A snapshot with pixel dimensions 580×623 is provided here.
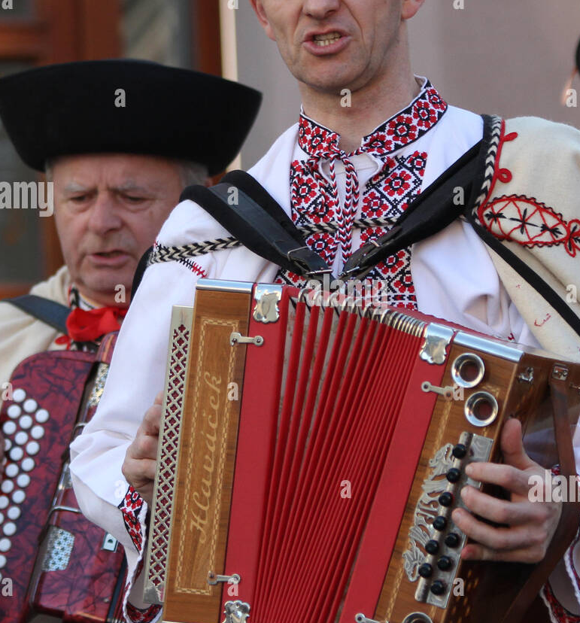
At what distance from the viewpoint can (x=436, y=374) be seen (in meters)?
2.12

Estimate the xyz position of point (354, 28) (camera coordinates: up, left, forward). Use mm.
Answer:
(511, -117, 2487)

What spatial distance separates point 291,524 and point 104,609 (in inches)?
34.6

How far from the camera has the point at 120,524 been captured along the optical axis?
2.58 meters

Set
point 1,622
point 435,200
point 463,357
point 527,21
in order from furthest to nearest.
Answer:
point 527,21, point 1,622, point 435,200, point 463,357

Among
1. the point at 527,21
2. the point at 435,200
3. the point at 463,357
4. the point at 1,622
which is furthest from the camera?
the point at 527,21

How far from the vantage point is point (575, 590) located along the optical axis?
7.50ft

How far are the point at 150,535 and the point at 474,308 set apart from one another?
70 cm

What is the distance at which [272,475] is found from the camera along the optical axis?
7.43 ft

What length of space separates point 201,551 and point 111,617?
777 mm

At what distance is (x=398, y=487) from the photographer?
2.15 m

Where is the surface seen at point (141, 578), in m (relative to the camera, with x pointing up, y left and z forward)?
(-0.51, 0.28, 2.61)

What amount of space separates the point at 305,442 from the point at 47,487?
3.70ft

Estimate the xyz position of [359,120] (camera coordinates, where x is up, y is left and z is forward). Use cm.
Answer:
(36, -13, 259)

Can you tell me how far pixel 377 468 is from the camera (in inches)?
86.3

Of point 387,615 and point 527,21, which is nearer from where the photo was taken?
point 387,615

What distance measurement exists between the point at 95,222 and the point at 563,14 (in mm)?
2387

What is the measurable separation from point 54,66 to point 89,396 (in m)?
0.88

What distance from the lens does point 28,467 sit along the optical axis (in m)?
3.22

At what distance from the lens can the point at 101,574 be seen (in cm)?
301

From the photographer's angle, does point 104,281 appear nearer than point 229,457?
No

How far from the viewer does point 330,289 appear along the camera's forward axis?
2.38 metres
